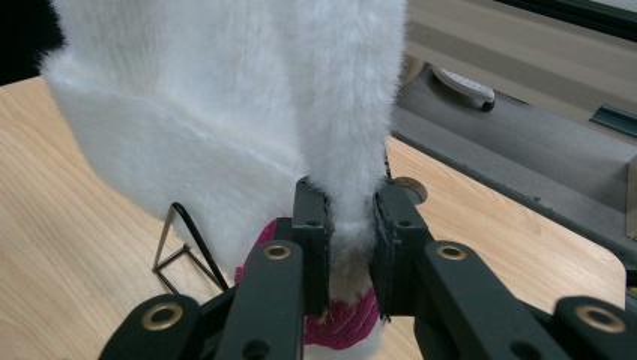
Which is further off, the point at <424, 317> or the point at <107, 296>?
point at <107, 296>
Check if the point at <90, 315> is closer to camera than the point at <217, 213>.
No.
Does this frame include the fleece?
Yes.
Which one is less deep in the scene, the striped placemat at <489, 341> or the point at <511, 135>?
Not visible.
